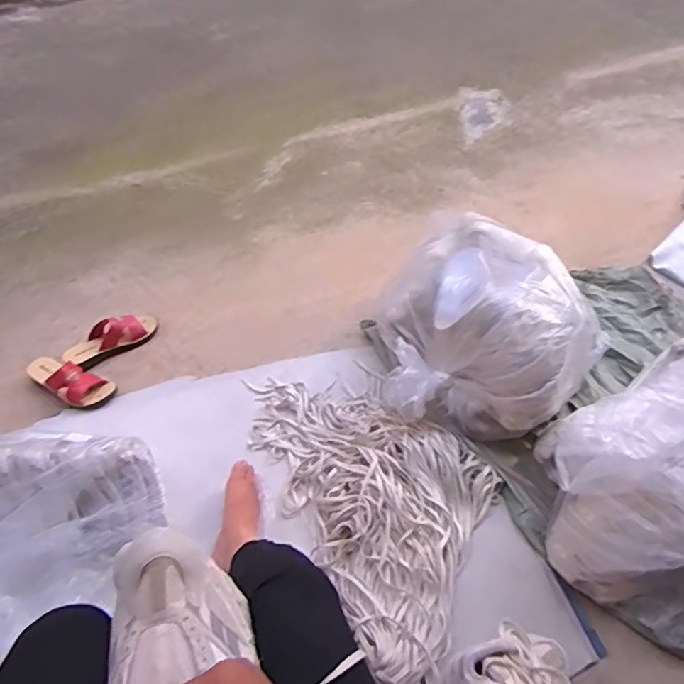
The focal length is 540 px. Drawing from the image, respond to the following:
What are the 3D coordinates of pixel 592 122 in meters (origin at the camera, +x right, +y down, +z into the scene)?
(0.975, -0.854, 2.098)

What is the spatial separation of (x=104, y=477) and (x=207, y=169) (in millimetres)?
1296

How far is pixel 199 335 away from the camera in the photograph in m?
1.343

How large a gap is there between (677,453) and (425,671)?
51.3cm

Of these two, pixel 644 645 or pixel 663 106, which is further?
pixel 663 106

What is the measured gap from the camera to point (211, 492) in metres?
1.052

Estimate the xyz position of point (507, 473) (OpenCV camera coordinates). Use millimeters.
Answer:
(327, 259, 1063)

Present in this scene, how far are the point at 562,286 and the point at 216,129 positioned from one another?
162.8 centimetres

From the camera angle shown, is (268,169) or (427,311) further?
(268,169)

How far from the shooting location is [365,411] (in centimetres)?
113.9

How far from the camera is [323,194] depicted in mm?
1777

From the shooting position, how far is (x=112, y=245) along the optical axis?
63.20 inches

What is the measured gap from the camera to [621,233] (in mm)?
1601

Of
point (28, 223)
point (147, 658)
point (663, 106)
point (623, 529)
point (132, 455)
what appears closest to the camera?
point (147, 658)

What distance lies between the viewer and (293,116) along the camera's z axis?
2148 millimetres

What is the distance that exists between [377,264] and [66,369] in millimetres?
814

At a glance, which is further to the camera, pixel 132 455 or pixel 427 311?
pixel 427 311

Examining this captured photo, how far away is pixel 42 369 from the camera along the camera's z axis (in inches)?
48.90

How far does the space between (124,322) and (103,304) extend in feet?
0.589

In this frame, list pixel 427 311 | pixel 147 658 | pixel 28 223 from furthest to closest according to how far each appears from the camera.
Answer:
pixel 28 223, pixel 427 311, pixel 147 658

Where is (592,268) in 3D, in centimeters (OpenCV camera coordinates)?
(69.2, -20.3, 148.8)

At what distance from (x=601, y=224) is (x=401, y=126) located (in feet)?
2.887

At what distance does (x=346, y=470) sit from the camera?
3.390 ft
